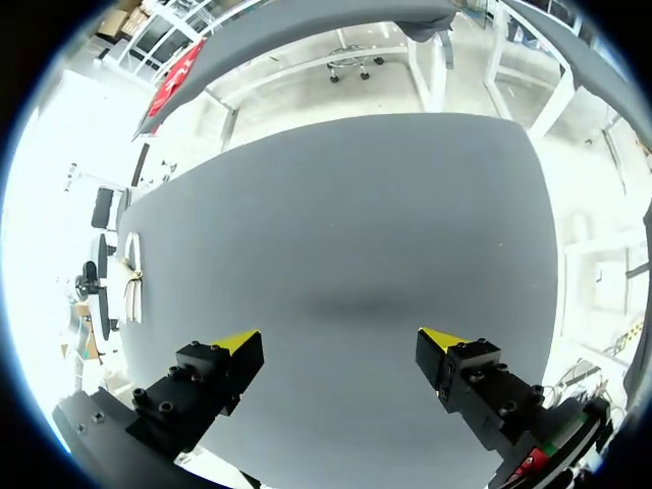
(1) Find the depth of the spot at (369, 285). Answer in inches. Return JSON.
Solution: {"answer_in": 9.0}
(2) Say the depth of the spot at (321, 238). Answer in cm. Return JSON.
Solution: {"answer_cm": 24.9}
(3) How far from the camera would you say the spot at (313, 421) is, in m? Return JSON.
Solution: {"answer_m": 0.230}
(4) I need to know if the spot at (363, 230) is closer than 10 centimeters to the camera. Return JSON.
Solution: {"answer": false}
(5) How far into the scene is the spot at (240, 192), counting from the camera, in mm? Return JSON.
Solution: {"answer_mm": 295}
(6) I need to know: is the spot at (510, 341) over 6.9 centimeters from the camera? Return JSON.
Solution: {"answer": true}
